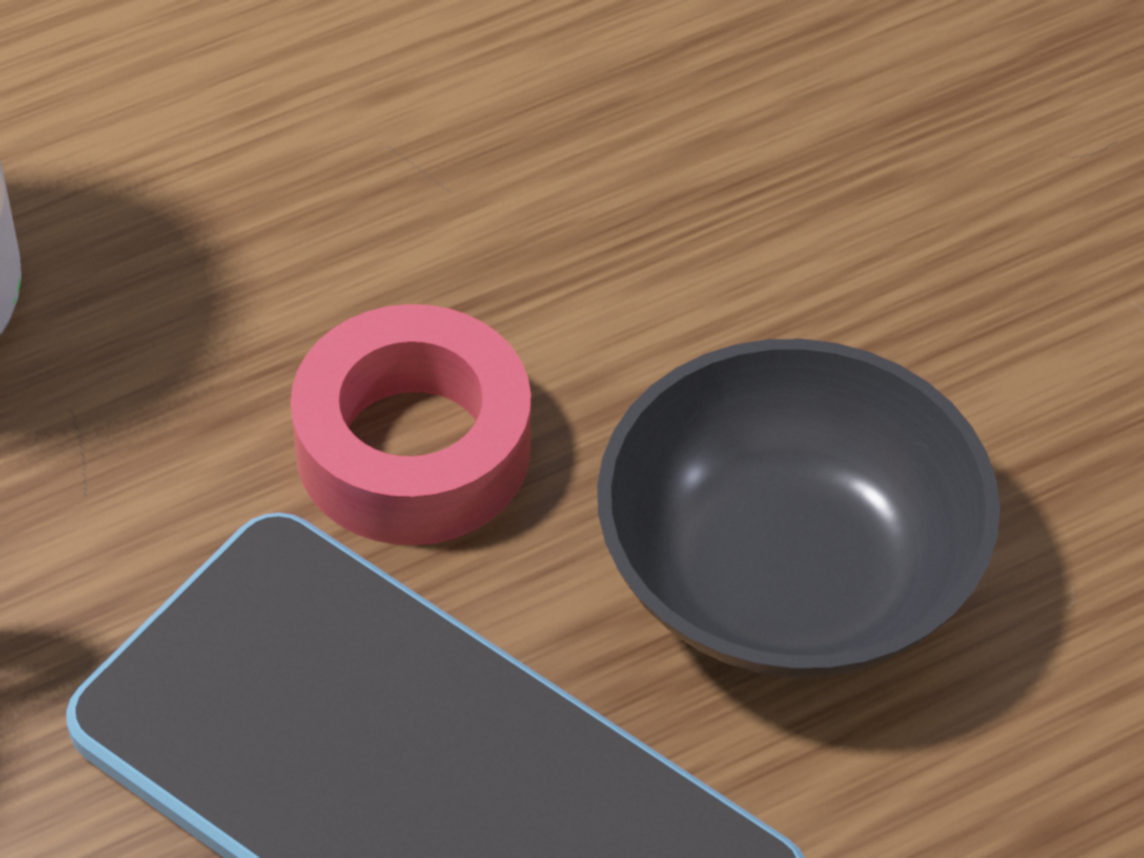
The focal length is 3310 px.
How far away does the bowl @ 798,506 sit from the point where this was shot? Approximately 29.0 inches
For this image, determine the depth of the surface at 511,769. Approximately 27.2 inches
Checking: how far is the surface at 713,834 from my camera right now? Approximately 26.8 inches
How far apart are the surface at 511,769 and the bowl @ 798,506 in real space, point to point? Approximately 3.7 inches
